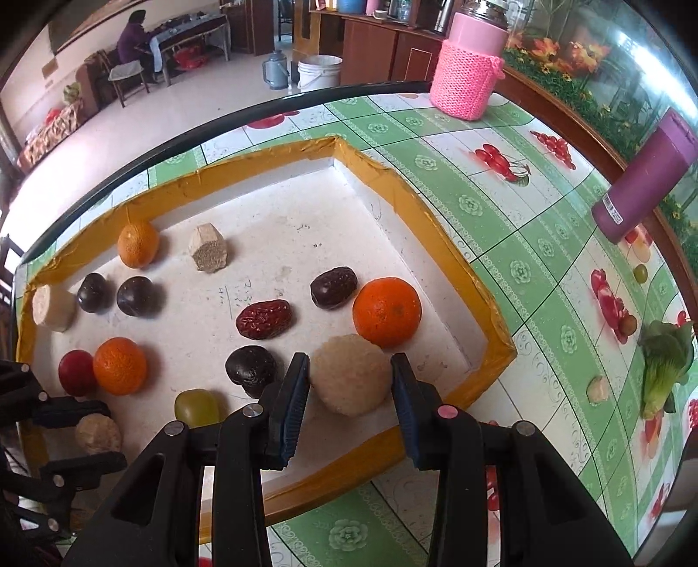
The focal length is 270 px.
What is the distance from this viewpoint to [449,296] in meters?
0.136

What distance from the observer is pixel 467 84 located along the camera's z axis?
22.2cm

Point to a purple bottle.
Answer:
[645,179]

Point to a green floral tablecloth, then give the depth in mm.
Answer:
(501, 218), 196 mm

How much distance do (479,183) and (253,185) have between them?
196 millimetres

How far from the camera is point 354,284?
142mm

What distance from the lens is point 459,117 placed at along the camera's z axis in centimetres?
26.8

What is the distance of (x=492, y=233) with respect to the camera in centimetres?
18.7

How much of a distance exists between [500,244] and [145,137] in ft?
8.019

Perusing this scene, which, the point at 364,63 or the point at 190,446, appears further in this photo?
the point at 364,63

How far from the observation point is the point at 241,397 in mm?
124

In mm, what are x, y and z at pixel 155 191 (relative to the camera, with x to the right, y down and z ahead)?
(-127, -66, 136)

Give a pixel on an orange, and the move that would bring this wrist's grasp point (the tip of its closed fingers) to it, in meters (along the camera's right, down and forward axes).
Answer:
(387,312), offset (0.018, -0.027, -0.007)

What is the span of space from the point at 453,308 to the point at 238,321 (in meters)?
0.114

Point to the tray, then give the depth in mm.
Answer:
[436,227], 126 mm

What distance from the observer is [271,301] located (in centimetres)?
13.7

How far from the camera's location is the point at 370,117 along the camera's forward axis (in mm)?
245

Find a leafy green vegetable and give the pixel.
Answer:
[663, 366]

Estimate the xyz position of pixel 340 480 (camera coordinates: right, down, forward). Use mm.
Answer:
(-2, 68, 80)

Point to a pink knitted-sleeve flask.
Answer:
(467,65)

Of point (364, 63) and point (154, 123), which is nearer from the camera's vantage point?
point (364, 63)

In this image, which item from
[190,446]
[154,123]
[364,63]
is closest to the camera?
[190,446]

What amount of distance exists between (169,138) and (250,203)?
2020mm
